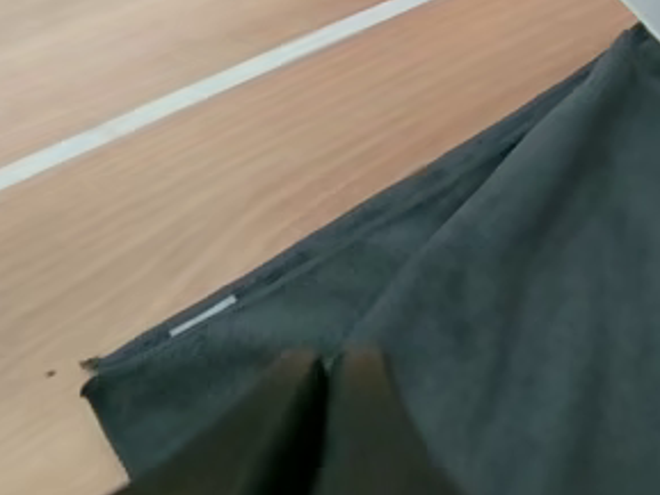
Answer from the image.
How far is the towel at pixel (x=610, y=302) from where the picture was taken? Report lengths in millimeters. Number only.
408
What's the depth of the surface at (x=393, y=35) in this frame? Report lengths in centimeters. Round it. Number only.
49
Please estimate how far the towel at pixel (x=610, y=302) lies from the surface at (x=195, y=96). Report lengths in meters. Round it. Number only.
0.24
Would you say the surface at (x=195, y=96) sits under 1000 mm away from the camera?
yes
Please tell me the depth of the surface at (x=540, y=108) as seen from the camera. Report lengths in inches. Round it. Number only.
18
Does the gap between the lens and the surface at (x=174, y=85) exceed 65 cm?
no
